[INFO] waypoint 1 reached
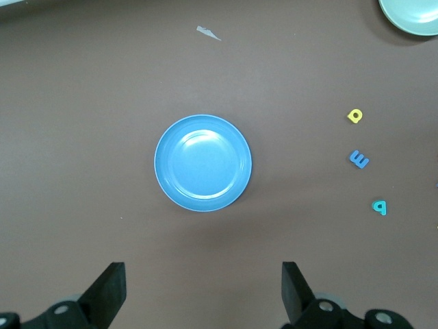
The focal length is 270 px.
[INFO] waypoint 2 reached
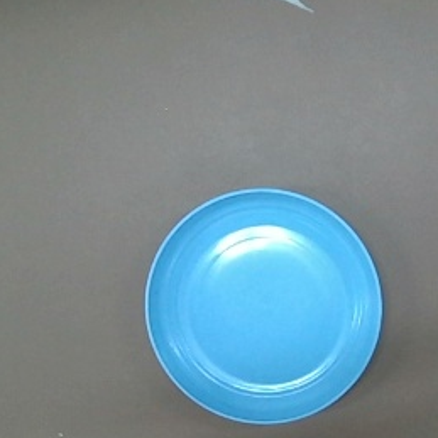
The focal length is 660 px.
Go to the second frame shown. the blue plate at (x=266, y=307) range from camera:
564 millimeters
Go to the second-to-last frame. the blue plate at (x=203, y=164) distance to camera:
554 millimeters
